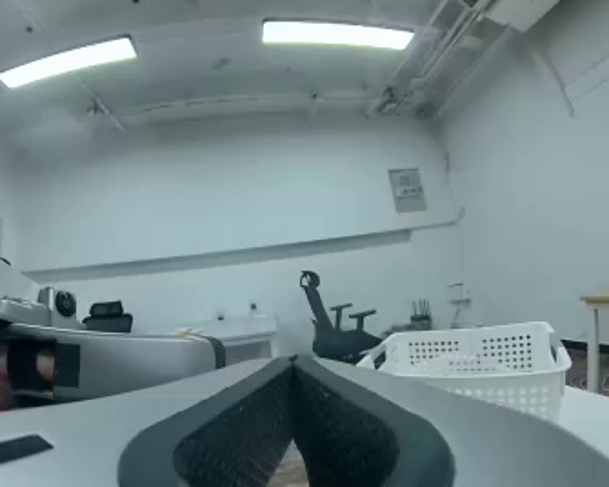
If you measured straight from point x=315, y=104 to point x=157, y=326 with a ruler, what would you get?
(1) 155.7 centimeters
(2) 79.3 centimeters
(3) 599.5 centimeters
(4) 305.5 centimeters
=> 4
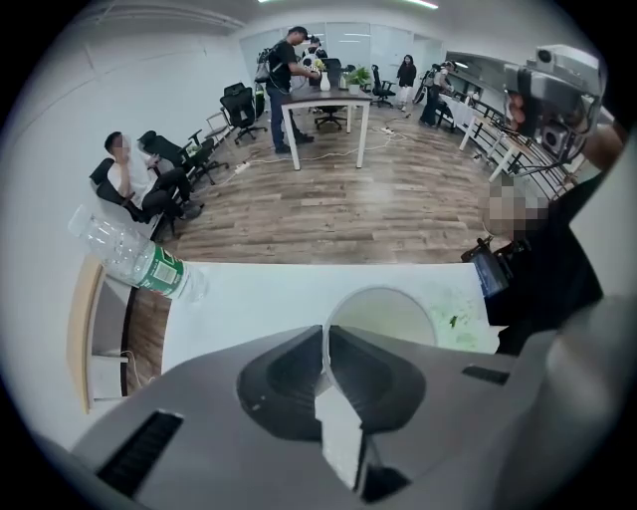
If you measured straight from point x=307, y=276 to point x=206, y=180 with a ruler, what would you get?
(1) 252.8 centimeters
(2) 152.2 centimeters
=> 1
